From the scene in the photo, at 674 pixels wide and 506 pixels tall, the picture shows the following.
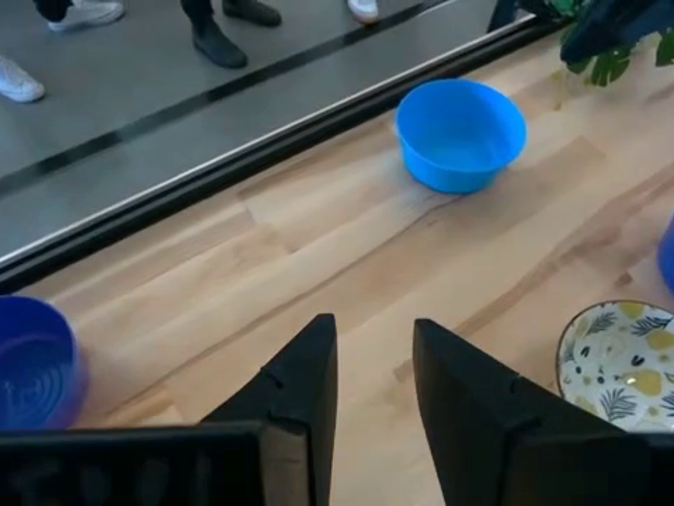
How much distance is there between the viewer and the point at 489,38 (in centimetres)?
53.9

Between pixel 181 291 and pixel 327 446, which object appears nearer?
pixel 327 446

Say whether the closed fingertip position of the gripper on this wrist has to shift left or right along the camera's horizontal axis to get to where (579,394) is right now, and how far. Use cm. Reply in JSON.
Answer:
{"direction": "right", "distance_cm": 16.7}

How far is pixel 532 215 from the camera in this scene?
1.386 ft

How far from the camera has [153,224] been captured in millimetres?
418

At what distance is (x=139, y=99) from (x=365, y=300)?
1723 millimetres

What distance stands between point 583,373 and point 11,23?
2.592 m

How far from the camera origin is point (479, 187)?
43.0 cm

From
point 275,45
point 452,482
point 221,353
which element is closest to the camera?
point 452,482

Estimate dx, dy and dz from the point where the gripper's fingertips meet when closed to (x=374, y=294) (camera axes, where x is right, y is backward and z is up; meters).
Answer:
(0.020, -0.273, -0.015)

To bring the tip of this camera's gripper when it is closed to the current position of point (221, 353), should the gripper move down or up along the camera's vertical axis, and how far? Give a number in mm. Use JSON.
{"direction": "down", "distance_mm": 59}

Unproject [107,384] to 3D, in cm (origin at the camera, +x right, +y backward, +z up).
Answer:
(-17.5, -34.4, -10.0)

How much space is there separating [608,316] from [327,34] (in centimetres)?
195.0

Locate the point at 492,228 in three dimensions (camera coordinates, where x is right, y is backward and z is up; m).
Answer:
(0.142, -0.415, 0.022)

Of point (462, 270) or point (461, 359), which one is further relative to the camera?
point (462, 270)

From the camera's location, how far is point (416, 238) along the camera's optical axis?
410 mm

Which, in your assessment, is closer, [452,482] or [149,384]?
[452,482]

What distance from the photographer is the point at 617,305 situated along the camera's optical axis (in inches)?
12.45

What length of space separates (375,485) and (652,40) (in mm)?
519

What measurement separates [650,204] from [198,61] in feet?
6.078

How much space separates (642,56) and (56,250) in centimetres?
65.9

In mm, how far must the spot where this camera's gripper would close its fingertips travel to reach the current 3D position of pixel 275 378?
42

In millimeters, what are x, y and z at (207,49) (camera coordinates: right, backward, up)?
(-525, -1839, 820)

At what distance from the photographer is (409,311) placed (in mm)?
374

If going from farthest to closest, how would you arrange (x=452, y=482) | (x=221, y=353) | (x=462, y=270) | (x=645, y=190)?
1. (x=645, y=190)
2. (x=462, y=270)
3. (x=221, y=353)
4. (x=452, y=482)

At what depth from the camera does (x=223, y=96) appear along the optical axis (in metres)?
1.776

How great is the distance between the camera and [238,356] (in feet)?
1.166
